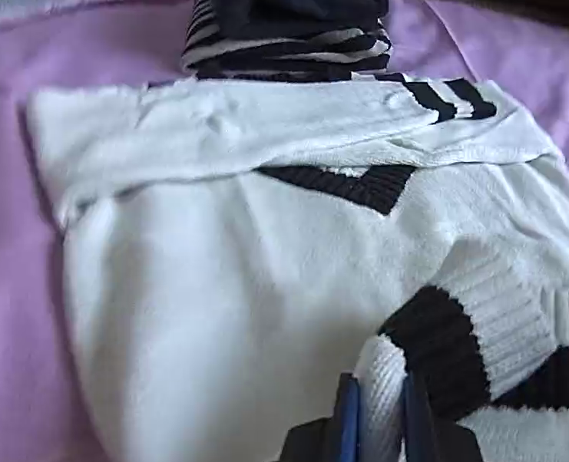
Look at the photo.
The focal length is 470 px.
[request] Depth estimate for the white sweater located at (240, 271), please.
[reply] 21.0 cm
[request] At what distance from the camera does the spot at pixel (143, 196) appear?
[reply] 24.2 cm
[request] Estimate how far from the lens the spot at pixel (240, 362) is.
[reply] 17.2 cm
